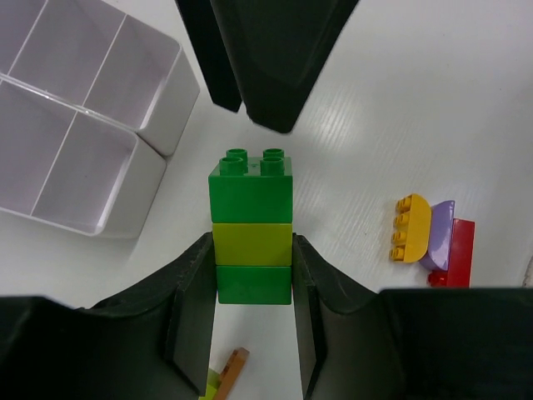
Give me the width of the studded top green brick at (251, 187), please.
approx. 3.1 centimetres
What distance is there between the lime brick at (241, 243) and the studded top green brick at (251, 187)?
approx. 2.4 centimetres
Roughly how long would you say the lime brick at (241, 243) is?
approx. 3.1 centimetres
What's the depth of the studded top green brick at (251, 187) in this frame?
approx. 12.2 centimetres
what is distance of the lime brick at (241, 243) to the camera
approx. 13.1 centimetres
